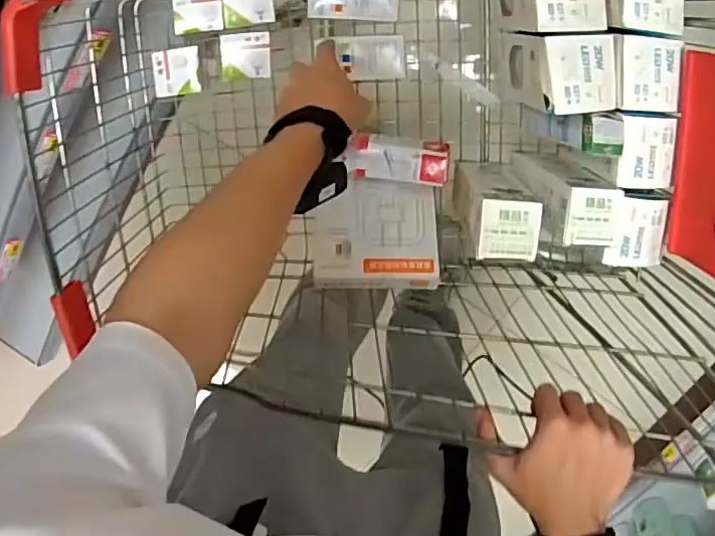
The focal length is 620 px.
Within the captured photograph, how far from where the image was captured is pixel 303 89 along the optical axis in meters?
0.56

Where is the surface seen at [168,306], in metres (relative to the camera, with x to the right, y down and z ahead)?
(-0.106, 0.020, 0.337)

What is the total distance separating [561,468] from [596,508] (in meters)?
0.05

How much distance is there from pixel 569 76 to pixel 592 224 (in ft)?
0.49

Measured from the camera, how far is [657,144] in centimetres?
58.9

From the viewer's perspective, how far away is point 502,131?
29.57 inches

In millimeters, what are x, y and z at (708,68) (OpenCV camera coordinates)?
(332, -201, 502)

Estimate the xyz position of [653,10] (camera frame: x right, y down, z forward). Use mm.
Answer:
(293, -266, 531)

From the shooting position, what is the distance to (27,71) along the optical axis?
1.491 ft

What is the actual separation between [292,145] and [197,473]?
331mm

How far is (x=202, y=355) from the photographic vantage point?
35.9 centimetres

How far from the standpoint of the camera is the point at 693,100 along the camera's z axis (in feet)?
1.75

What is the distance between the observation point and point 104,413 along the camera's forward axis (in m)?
0.26

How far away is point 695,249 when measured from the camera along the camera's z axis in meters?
0.58

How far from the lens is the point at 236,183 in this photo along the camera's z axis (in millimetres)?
425
